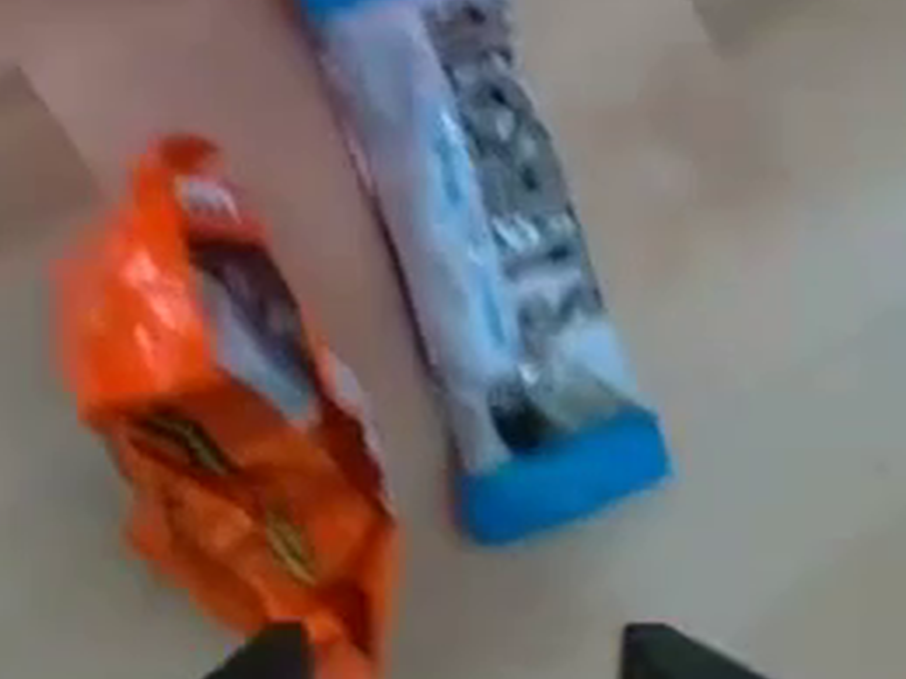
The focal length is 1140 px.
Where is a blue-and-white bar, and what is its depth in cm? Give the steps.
Location: (484, 204)
Edges: (391, 241), (568, 187)
Span in pixels = √((568 − 391)² + (241 − 187)²) = 185 px
True span ≈ 2.8 cm
Distance from the camera = focal length × true span ÷ span in pixels = 1140 × 2.8 ÷ 185 = 17.3 cm
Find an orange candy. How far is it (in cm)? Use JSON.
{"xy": [229, 414], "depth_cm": 14.6}
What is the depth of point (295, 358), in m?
0.149
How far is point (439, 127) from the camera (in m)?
0.165
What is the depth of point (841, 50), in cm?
18.5
